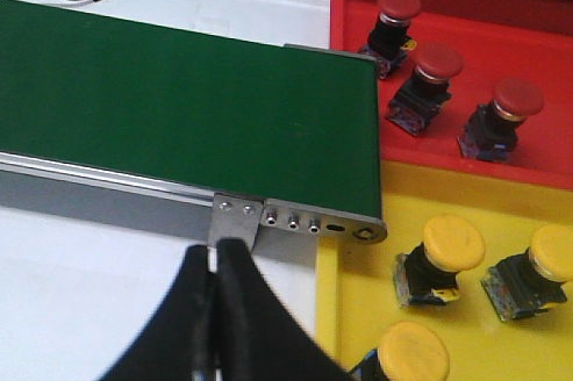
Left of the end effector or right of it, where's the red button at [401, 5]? right
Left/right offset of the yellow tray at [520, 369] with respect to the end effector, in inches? 7.9 in to the right
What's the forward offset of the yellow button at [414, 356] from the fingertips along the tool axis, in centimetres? roughly 14.8 cm
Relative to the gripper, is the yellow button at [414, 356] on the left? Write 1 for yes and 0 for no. 0
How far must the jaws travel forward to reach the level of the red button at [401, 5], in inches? roughly 16.0 in
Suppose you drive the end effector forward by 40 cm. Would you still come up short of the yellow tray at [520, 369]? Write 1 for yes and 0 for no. 0
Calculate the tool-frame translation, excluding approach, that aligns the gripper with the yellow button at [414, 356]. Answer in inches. 4.1 in to the right, then 5.9 in down
